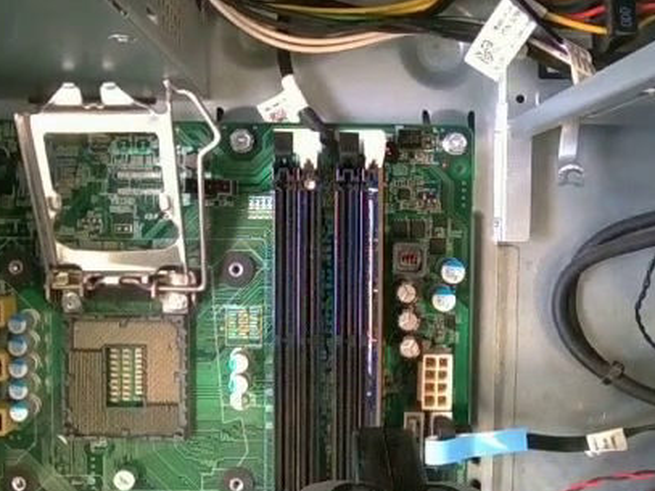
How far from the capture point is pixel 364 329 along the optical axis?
0.212m

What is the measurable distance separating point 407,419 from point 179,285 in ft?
0.290

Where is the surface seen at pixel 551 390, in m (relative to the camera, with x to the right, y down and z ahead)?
(0.084, 0.054, 0.235)

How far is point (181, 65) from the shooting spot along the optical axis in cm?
18.2

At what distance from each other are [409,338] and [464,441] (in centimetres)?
3.7

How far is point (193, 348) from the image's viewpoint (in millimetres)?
219

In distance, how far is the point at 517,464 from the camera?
235mm

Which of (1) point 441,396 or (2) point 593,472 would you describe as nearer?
(1) point 441,396

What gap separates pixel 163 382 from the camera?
0.217 m

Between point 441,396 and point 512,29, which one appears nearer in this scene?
point 512,29

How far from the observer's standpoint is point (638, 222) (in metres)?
0.222

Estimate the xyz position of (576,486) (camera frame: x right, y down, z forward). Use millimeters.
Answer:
(93, 90, 233)

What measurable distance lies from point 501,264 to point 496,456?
7.2cm

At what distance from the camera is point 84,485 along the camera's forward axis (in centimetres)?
22.1

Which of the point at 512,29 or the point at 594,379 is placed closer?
the point at 512,29

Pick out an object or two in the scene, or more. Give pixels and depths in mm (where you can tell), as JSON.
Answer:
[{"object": "ram", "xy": [372, 295], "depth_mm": 202}, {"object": "blue ribbon cable", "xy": [477, 446]}, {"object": "empty processor socket", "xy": [123, 366], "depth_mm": 218}]

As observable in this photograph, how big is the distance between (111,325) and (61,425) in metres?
0.040

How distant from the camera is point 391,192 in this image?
21.7cm
